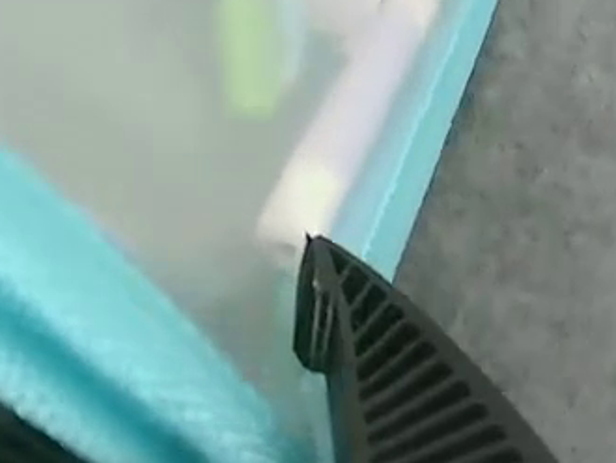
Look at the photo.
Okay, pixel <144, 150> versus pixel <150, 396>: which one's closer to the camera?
pixel <150, 396>
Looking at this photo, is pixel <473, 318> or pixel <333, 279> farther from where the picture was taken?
pixel <473, 318>
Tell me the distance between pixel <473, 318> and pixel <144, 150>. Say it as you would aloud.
four inches
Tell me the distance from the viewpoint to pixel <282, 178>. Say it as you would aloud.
eight inches
